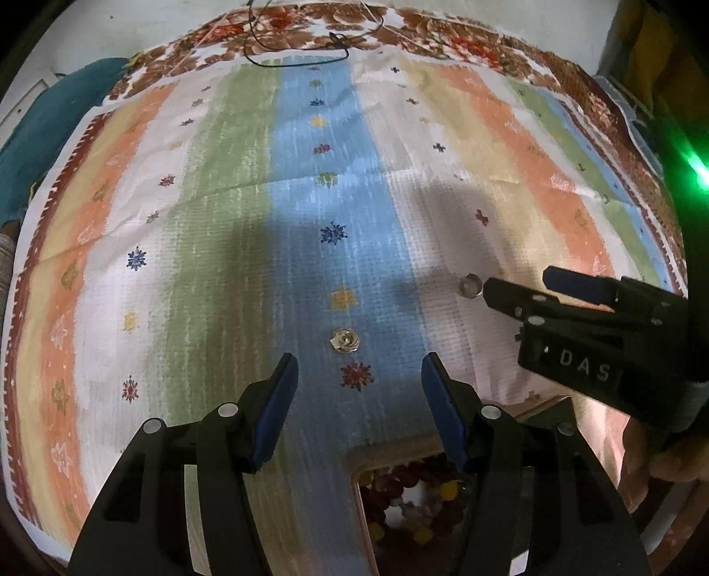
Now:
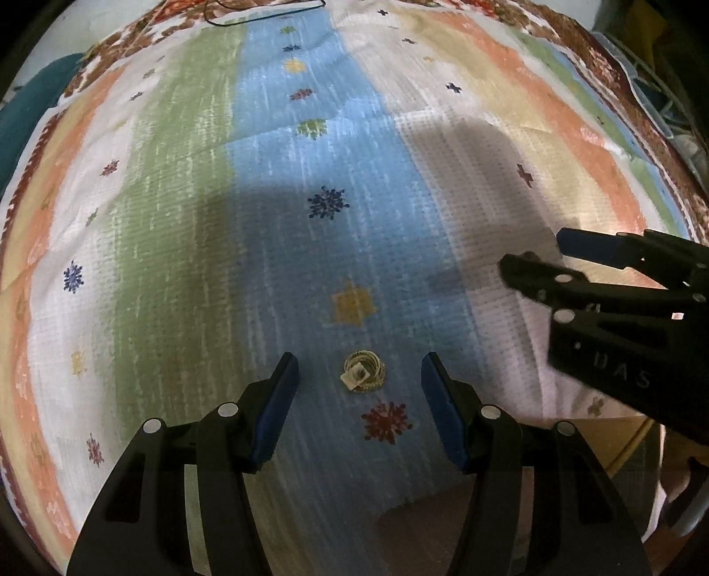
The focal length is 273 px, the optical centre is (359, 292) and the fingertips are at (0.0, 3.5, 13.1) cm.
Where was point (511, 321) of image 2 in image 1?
[452, 320]
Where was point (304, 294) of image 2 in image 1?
[312, 290]
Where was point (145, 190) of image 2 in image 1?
[203, 206]
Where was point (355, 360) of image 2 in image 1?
[341, 332]
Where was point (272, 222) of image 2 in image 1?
[296, 242]
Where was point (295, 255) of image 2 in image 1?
[309, 265]
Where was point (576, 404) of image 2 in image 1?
[511, 392]
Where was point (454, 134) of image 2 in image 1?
[428, 188]
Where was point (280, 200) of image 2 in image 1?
[302, 228]
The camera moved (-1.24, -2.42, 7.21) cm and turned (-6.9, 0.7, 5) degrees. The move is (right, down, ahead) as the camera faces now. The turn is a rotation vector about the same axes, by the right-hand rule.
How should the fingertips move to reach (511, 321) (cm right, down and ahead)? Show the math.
In image 1: (452, 320)
Lens distortion: too large to triangulate
Depth by eye ~ 13.0 cm
Right of the camera ~ 8.2 cm
Down from the camera ~ 1.5 cm
From the fingertips = (right, down, depth) - fingertips = (8.2, 1.5, 13.0) - (0.0, 3.5, 13.1) = (8.2, -2.0, -0.1) cm
Between the fingers? no
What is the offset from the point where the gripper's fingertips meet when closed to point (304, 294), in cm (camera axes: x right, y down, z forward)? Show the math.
In image 1: (312, 290)
Lens distortion: small
Corrected for the turn = (312, 290) rotated by (6.9, -0.7, -5) degrees = (307, 261)
Parallax in y = 261 - 294 = -33 px
Pixels from centre = 261 - 292 = -31 px
Depth = (focal length * move down - pixels from centre * move ahead) / parallax = (273 * (-2.42) - (-31) * 7.21) / (-33) = (-660.66 - (-223.51)) / (-33) = -437.15 / (-33) = 13.2 cm
Right of the camera = (x - centre x) * depth / focal length = (304 - 359) * 13.2 / 273 = -2.7 cm
Down from the camera = (y - centre y) * depth / focal length = (294 - 292) * 13.2 / 273 = 0.1 cm
From the fingertips = (right, down, depth) - fingertips = (-2.7, 0.1, 13.2) - (0.0, 3.5, 13.1) = (-2.7, -3.4, 0.1) cm
Between the fingers? no
